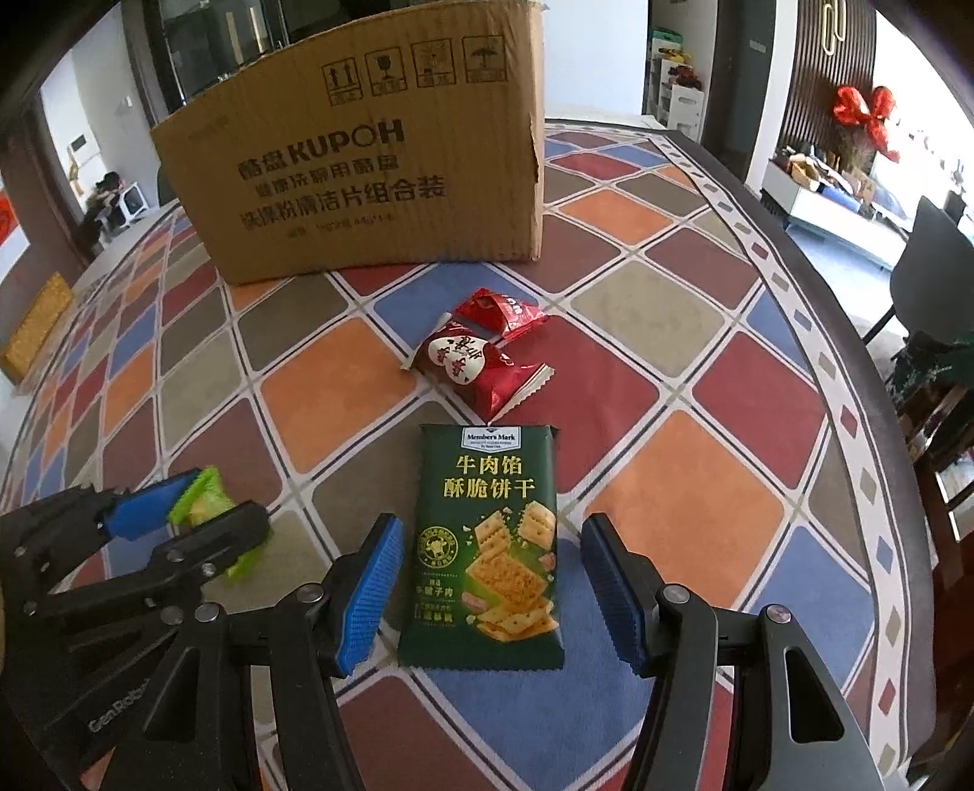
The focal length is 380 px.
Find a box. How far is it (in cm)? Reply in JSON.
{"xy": [390, 138], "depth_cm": 13.4}
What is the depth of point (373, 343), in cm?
17.7
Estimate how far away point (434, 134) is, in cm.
13.3
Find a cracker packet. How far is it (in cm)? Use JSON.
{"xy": [485, 553], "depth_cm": 11.2}
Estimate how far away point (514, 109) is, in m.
0.12
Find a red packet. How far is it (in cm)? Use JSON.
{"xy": [509, 317], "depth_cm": 16.0}
